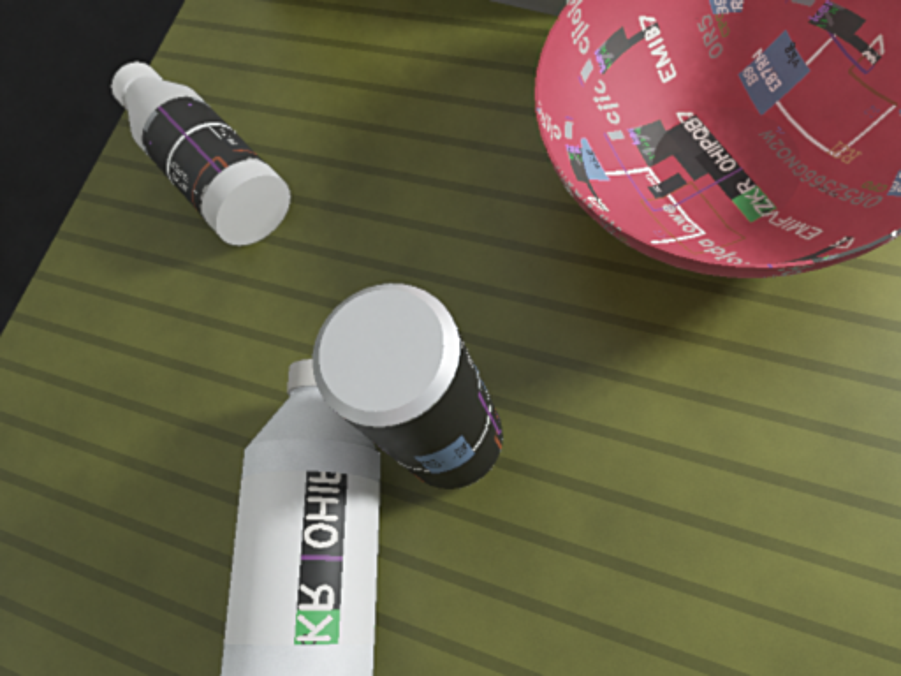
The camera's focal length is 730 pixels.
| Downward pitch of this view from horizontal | 66 degrees |
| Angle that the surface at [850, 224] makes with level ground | 45 degrees |
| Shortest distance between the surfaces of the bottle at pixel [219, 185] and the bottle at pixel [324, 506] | 101 mm |
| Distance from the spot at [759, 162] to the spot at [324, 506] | 289 mm |
